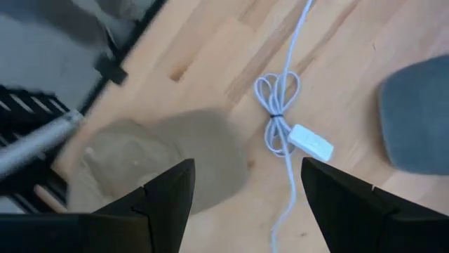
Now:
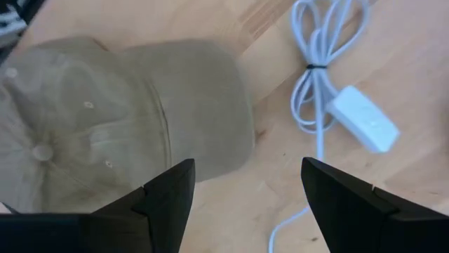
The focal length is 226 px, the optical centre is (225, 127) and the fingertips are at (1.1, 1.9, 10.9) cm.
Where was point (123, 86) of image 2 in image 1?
[157, 147]
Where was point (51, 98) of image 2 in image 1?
[113, 162]
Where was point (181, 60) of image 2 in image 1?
[192, 124]
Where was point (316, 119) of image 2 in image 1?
[283, 147]
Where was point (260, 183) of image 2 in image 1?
[257, 198]
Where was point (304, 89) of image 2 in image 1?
[272, 130]
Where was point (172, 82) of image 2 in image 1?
[189, 140]
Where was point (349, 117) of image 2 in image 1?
[300, 142]
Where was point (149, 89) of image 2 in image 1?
[175, 147]
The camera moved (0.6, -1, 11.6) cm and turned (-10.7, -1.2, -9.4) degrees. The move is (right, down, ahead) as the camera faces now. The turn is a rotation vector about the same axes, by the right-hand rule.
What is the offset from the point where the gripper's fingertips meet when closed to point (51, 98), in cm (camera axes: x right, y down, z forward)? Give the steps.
Same point in image 1: (113, 162)
Lens distortion: small
Corrected for the turn = (113, 162) rotated by (10.7, 1.2, 9.4) degrees = (119, 101)
Shift in x = 119 − 51 = 68 px
Pixels from centre = 119 − 225 = -106 px
Depth = (focal length × move right − pixels from centre × move ahead) ÷ shift = (226 × 0.6 − (-106) × 11.6) ÷ 68 = (135.6 − (-1229.6)) ÷ 68 = 1365.2 ÷ 68 = 20.1 cm
Right of the camera ≈ -15.7 cm
Down from the camera ≈ -2.7 cm
From the fingertips = (right, down, depth) − fingertips = (-15.7, -2.7, 20.1) − (1.1, 1.9, 10.9) = (-16.8, -4.6, 9.2) cm
Between the fingers? no
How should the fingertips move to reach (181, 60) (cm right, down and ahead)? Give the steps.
Same point in image 1: (192, 124)
Lens distortion: small
Corrected for the turn = (192, 124) rotated by (10.7, 1.2, 9.4) degrees = (201, 76)
Shift in x = 201 − 181 = 20 px
Pixels from centre = 201 − 225 = -24 px
Depth = (focal length × move right − pixels from centre × move ahead) ÷ shift = (226 × 0.6 − (-24) × 11.6) ÷ 20 = (135.6 − (-278.4)) ÷ 20 = 414 ÷ 20 = 20.7 cm
Right of the camera = (x − centre x) × depth ÷ focal length = (181 − 225) × 20.7 ÷ 226 = -4.0 cm
Down from the camera = (y − centre y) × depth ÷ focal length = (60 − 127) × 20.7 ÷ 226 = -6.1 cm
From the fingertips = (right, down, depth) − fingertips = (-4.0, -6.1, 20.7) − (1.1, 1.9, 10.9) = (-5.1, -8.0, 9.8) cm
Between the fingers? no
